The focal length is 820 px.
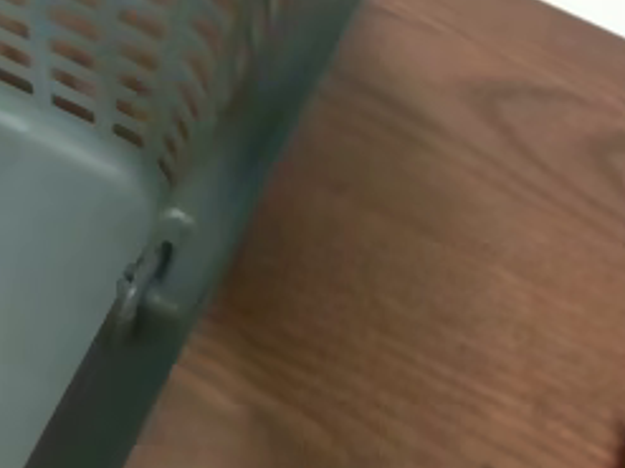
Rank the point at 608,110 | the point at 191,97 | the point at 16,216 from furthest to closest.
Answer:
the point at 608,110 > the point at 16,216 > the point at 191,97

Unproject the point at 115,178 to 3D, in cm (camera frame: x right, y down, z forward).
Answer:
(-11.3, -3.2, 46.8)

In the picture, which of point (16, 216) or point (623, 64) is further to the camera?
point (623, 64)

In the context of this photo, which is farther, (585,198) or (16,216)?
(585,198)

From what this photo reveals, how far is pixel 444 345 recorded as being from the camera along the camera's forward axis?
477 millimetres

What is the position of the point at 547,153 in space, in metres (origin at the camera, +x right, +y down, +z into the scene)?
(0.154, -0.053, 0.539)

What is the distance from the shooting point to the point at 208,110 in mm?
370

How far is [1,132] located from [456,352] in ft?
0.951

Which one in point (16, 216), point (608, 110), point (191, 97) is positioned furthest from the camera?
point (608, 110)

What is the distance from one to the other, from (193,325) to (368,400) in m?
0.295

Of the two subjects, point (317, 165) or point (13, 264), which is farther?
point (317, 165)

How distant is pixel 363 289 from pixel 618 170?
20.0 centimetres

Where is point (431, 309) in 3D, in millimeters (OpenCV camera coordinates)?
(69, 44, 483)

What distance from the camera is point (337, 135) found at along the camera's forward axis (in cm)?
51.2

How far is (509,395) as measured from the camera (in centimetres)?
47.4

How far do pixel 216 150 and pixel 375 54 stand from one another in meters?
0.367

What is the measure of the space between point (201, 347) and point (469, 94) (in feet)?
0.801

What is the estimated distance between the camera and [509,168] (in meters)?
0.529

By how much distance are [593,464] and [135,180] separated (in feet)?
1.002

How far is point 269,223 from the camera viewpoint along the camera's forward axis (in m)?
0.482

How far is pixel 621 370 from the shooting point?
1.619 feet

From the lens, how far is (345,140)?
0.513m

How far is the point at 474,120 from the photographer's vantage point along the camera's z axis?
21.16 inches
